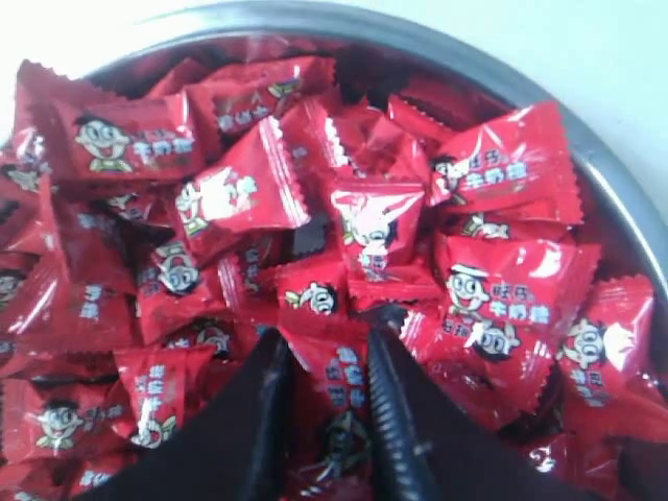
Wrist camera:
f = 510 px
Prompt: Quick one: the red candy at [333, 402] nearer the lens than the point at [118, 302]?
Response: Yes

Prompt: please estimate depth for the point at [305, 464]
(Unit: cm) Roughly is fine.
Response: 9

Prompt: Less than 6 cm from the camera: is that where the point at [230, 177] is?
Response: No

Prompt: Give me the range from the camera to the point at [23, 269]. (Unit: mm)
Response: 158

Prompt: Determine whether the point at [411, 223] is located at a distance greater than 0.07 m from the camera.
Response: Yes

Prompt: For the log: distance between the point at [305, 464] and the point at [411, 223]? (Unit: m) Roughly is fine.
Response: 0.06

